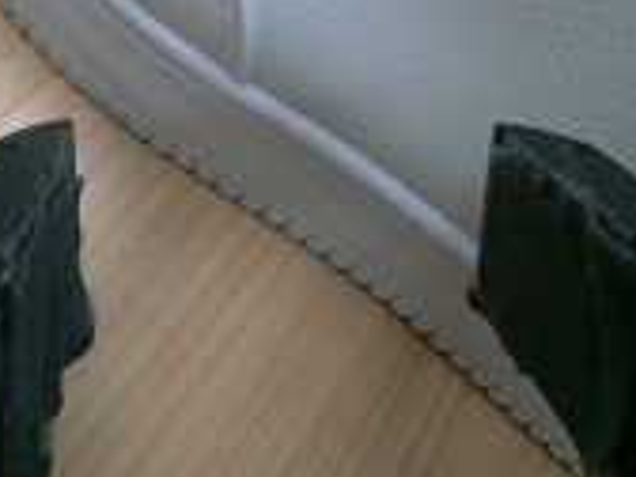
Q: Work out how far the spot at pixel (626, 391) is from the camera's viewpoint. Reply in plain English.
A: It's about 8.0 centimetres away.
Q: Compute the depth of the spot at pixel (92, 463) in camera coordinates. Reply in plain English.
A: The spot at pixel (92, 463) sits about 13.5 centimetres away.
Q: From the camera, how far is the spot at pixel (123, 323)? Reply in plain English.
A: The depth is 14.4 centimetres.
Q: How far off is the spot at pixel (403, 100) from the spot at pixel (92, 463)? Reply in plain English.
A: ~7.7 centimetres
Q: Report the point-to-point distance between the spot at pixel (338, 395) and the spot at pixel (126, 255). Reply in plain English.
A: Somewhere around 4.7 centimetres.
